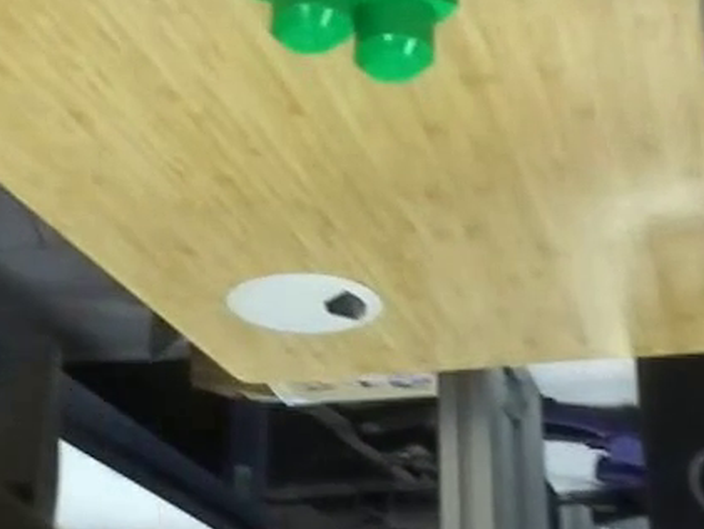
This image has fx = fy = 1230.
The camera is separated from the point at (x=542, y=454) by 109.1 cm.
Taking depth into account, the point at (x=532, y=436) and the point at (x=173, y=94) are 62.1 cm apart.
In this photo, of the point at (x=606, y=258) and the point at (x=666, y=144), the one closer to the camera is the point at (x=666, y=144).
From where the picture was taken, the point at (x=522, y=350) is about 83.0 cm away.
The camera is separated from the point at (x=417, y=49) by 41.2 cm.
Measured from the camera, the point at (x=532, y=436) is 107.4 cm away.
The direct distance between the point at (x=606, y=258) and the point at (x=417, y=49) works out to 31.1 cm.
